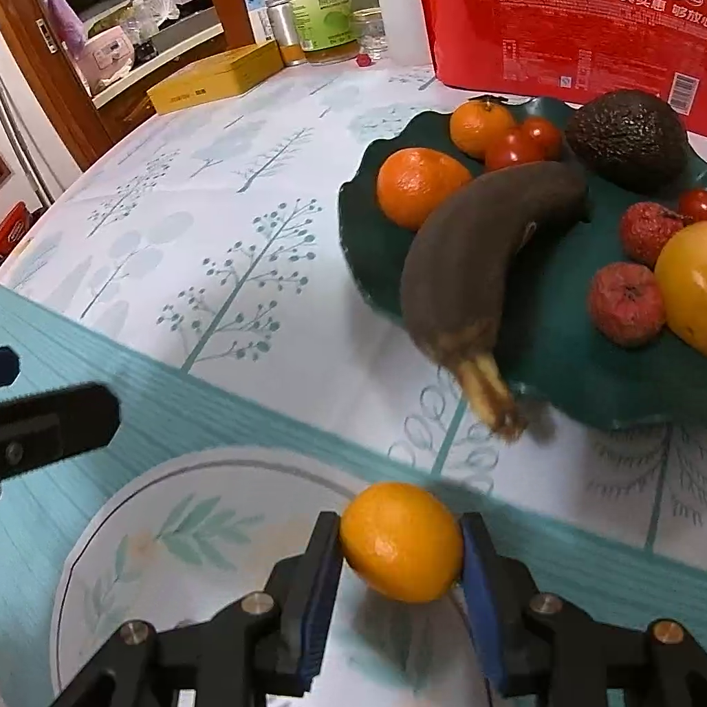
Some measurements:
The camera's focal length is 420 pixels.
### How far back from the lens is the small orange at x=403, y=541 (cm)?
roughly 10.5 cm

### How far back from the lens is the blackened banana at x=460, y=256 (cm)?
roughly 12.4 cm

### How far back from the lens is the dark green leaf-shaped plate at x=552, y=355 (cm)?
roughly 14.3 cm

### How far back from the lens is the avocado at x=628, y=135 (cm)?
roughly 16.0 cm

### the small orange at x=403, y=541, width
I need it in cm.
roughly 3.6 cm

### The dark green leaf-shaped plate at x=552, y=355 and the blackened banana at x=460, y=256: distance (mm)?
roughly 50 mm

